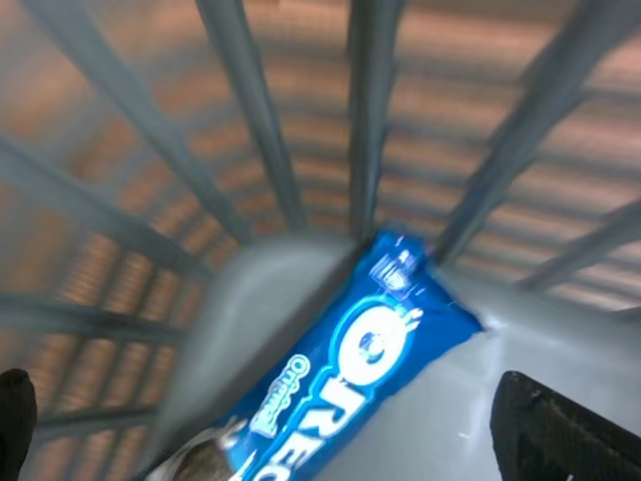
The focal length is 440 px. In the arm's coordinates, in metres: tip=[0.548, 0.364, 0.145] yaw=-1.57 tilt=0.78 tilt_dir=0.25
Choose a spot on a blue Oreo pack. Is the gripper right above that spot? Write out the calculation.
Blue Oreo pack: pixel (354, 361)
Where the gripper would land: (297, 386)
Error right in the picture ≈ 0.021 m
Error up in the picture ≈ 0.009 m
Picture right, in the arm's axes = (cos(yaw), sin(yaw)) = (cos(-1.57), sin(-1.57)) = (0.001, -1.000)
Picture up, in the arm's axes = (-sin(yaw), cos(yaw)) = (1.000, 0.001)
Move = error right × picture right + error up × picture up = 0.021 × (0.001, -1.000) + 0.009 × (1.000, 0.001) = (0.009, -0.021) m
Goal = tip + move = (0.548, 0.364) + (0.009, -0.021) = (0.557, 0.343) m
Distance to move = √(0.009² + (-0.021)²) = 0.023 m
Lined up (within 0.02 m)? 0.023 ≥ 0.02, so no
